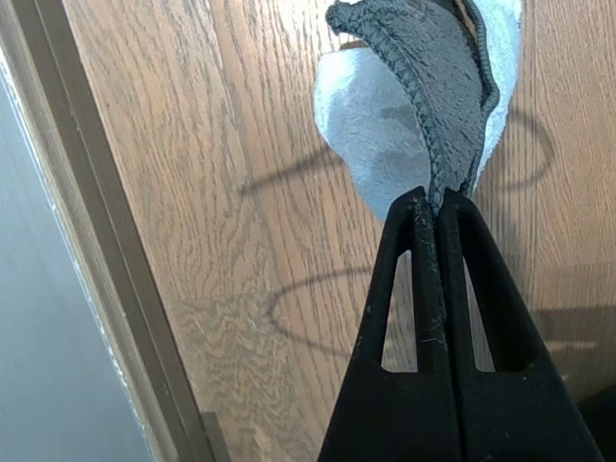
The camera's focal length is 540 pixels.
Estimate how far from the lens the point at (51, 320) is. Give it in m.
=> approx. 0.440 m
Estimate how far from the lens the point at (237, 359) is. Give it in m.
=> approx. 0.581 m
Estimate how far from the lens the point at (87, 113) is. Give it in m.
=> approx. 0.474 m
Estimate how far from the lens the point at (580, 249) is. Give it in m.
=> approx. 0.476 m
Estimate how far from the lens the point at (322, 253) is. Give it in m.
=> approx. 0.517 m
Estimate how far from the lens the point at (84, 231) is. Give it in m.
=> approx. 0.466 m
How far back from the lens is the point at (151, 2) in m?
=> approx. 0.446 m
